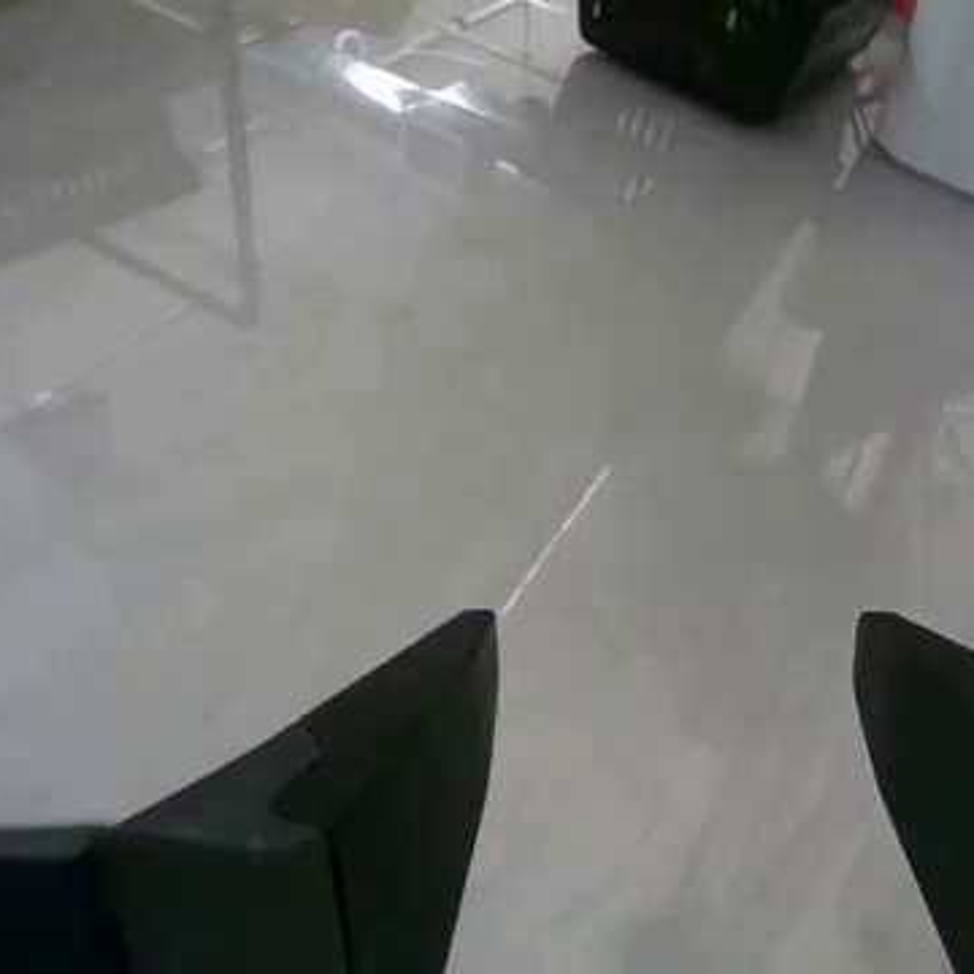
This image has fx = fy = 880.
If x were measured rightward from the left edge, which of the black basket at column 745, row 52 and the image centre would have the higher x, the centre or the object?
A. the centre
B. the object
B
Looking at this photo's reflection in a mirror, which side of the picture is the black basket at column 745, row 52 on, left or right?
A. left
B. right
A
